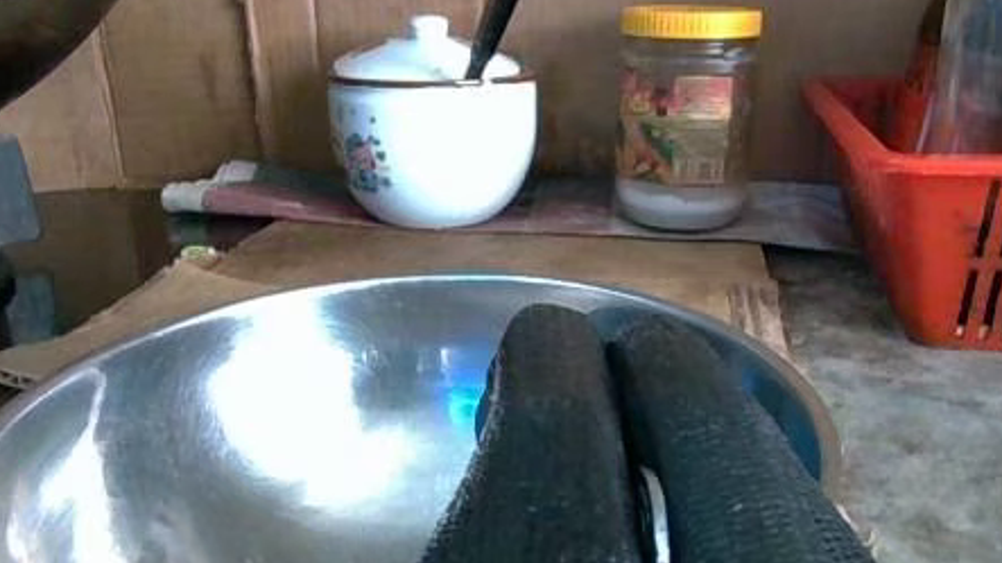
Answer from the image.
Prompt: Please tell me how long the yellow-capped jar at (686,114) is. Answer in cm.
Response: ~11.5 centimetres.

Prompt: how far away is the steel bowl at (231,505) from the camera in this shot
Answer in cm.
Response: ~19.9 centimetres.

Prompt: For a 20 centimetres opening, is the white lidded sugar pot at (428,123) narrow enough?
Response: Yes.

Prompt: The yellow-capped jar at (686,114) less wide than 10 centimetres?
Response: Yes.

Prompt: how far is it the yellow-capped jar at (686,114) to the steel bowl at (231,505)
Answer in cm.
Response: ~33.8 centimetres.

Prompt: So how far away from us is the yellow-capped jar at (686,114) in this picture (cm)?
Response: ~47.4 centimetres.

